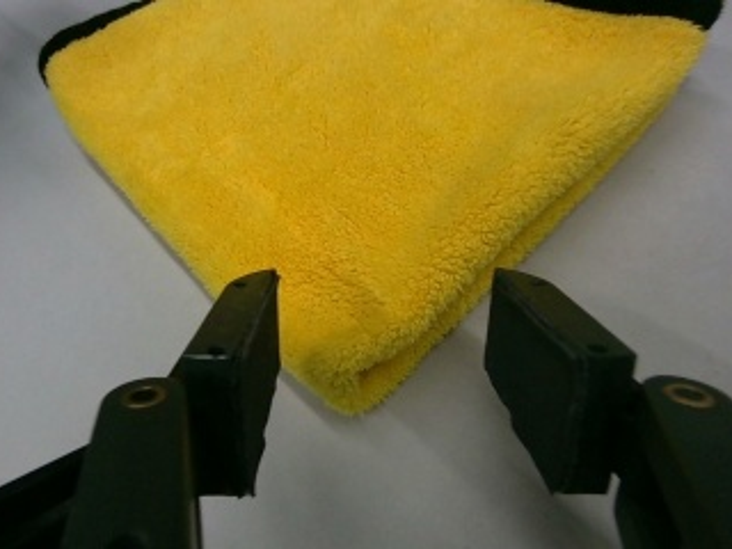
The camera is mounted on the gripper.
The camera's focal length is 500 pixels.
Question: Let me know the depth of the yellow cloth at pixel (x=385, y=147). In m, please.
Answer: The yellow cloth at pixel (x=385, y=147) sits about 0.146 meters away.

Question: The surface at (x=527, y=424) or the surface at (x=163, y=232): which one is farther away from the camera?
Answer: I think the surface at (x=163, y=232).

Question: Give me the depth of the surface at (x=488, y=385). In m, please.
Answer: Roughly 0.122 meters.

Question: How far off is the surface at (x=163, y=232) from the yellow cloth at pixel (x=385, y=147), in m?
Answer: About 0.075 meters apart.

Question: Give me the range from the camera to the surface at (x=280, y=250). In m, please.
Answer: Maybe 0.133 meters.

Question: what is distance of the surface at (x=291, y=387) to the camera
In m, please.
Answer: 0.133 meters from the camera.

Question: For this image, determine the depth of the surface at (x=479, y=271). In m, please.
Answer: It's 0.123 meters away.

